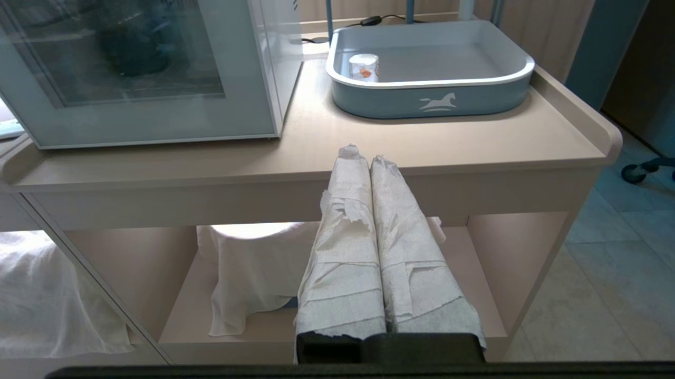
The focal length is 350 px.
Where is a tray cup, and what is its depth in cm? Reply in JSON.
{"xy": [364, 67], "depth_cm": 57.4}
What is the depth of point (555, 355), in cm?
110.6
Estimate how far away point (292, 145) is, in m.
0.510
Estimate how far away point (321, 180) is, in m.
0.468
